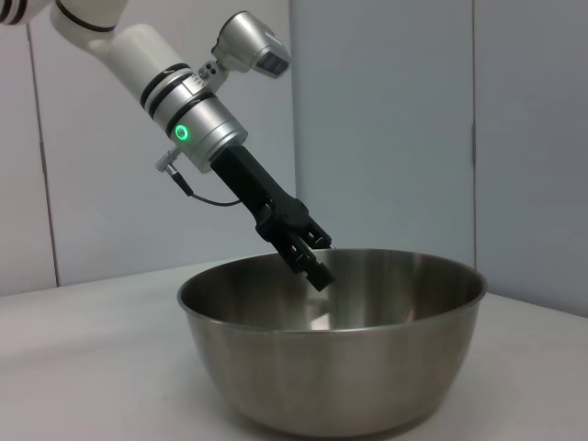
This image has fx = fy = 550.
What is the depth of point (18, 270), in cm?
76.6
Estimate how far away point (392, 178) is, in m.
0.737
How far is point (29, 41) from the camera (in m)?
0.737
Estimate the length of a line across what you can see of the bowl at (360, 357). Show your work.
True size ≈ 16.2 cm
Edge pixels: (199, 349), (471, 337)
Size in pixels = √((471 − 199)² + (349 − 337)²) = 272 px
